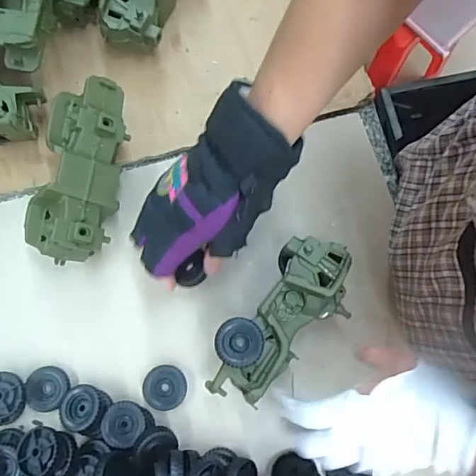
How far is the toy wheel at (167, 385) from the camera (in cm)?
47.8
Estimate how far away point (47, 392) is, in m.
0.469
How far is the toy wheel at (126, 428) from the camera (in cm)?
45.6
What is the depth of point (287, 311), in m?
0.426
